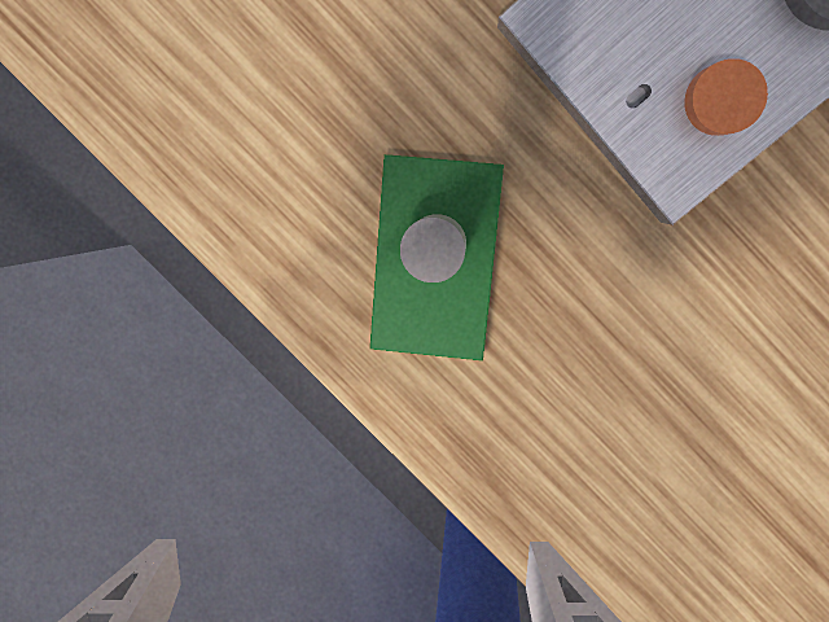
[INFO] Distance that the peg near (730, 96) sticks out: 0.9cm
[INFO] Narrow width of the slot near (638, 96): 0.5cm
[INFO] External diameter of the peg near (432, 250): 2.1cm
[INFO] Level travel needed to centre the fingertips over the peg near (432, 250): 6.7cm
